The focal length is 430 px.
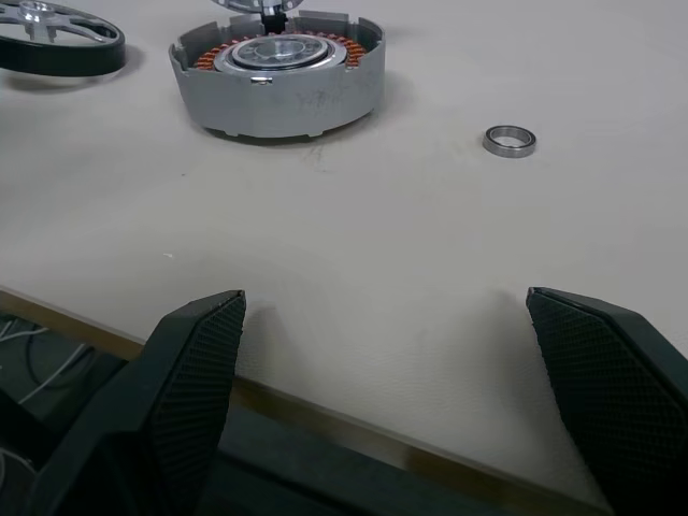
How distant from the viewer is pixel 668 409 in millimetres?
61

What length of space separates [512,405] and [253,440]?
6.5 centimetres

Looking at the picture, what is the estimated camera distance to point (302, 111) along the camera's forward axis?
17.3cm

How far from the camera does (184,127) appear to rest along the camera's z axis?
19.9cm

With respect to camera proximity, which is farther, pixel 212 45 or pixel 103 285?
pixel 212 45

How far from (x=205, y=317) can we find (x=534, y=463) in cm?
7.1

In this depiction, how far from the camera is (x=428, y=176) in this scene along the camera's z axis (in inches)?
6.32

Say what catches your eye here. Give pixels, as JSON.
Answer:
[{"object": "small loose ring", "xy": [510, 142]}]

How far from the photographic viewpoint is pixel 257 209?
0.151 metres

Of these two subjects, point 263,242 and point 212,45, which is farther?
point 212,45

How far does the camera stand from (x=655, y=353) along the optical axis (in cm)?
6.4

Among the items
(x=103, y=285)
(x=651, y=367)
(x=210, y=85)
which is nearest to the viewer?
(x=651, y=367)

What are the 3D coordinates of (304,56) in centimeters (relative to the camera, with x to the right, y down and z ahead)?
(-1.4, -8.7, 18.1)

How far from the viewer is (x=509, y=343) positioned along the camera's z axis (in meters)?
0.104

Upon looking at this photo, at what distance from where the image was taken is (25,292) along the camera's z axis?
0.407 ft

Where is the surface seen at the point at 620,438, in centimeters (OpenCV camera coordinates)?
(4.6, 2.9, 6.8)

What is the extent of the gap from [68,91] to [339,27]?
15.7cm

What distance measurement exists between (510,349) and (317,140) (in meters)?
0.121
